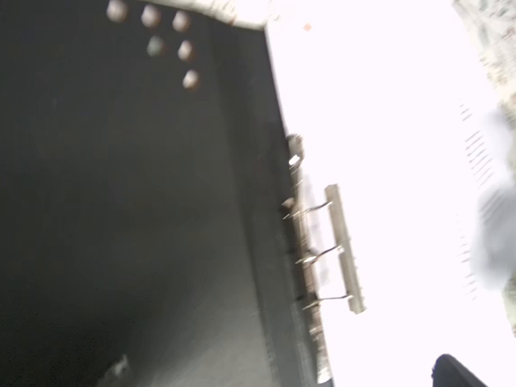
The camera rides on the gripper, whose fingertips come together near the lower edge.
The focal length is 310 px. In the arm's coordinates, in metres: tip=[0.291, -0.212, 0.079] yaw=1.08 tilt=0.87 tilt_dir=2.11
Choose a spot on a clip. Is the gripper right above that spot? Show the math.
Clip: at (336, 247)
Where the gripper would land: (213, 343)
Offset right in the image ≈ 0.060 m
Offset up in the image ≈ 0.043 m
Image right, in the arm's axes = (cos(yaw), sin(yaw)) = (cos(1.08), sin(1.08)) = (0.471, 0.882)
Image up, in the arm's axes = (-sin(yaw), cos(yaw)) = (-0.882, 0.471)
Move = offset right · image right + offset up · image up = 0.060 · (0.471, 0.882) + 0.043 · (-0.882, 0.471) = (-0.010, 0.073) m
Goal = tip + move = (0.291, -0.212) + (-0.010, 0.073) = (0.281, -0.139) m
Length of the move = √((-0.010)² + 0.073²) = 0.074 m
Lined up (within 0.02 m)? 0.074 ≥ 0.02, so no
